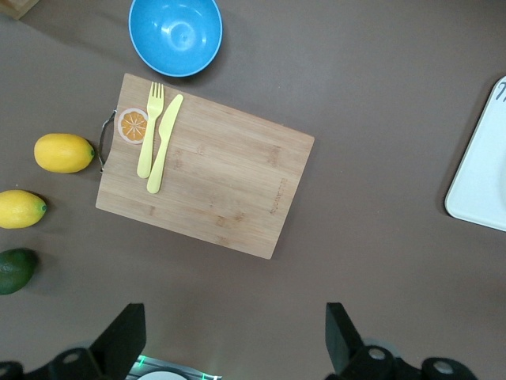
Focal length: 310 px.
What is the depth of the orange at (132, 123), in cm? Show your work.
True size: about 5.6 cm
Endpoints: (129, 141), (135, 108)
Size in the image = sqrt((135 - 129)^2 + (141 - 108)^2) = 34 px
Distance from the camera = focal length * true size / size in the image = 310 * 5.6 / 34 = 51.1 cm
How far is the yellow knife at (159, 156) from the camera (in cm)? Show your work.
True size: about 16.5 cm
Endpoints: (150, 193), (175, 98)
Size in the image = sqrt((175 - 150)^2 + (193 - 98)^2) = 98 px
Distance from the camera = focal length * true size / size in the image = 310 * 16.5 / 98 = 52.2 cm
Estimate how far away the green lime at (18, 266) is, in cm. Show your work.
True size: about 6.9 cm
Endpoints: (18, 248), (18, 289)
Size in the image = 289 - 248 = 41 px
Distance from the camera = focal length * true size / size in the image = 310 * 6.9 / 41 = 52.2 cm
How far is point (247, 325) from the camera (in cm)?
60.7
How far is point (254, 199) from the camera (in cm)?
54.1
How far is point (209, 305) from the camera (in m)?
0.59
